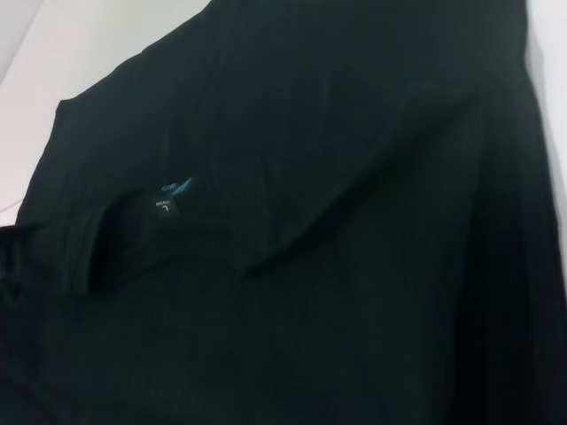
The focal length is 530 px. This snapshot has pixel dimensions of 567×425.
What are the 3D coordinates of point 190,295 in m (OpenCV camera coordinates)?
(-0.060, 0.050, 0.330)

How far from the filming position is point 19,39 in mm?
1023

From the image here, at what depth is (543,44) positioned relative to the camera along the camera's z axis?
0.25 metres

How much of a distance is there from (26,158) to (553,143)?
0.61 metres

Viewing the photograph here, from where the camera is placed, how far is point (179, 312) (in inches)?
12.99

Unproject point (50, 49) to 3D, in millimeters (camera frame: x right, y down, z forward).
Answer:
(-373, -257, 847)

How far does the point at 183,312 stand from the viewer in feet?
1.07

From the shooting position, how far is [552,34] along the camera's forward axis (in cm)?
24.7

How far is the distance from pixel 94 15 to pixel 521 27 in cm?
67.3

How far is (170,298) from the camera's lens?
34.1cm

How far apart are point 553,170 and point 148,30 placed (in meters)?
0.50

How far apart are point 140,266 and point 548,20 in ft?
0.94

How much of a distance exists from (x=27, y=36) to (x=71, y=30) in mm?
260

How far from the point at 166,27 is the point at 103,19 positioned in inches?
8.59

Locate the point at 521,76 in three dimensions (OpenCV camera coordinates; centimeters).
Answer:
(10.6, -6.3, 24.8)

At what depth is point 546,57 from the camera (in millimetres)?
243

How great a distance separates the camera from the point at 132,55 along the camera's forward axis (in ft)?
1.95

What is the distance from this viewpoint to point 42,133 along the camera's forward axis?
66.1cm
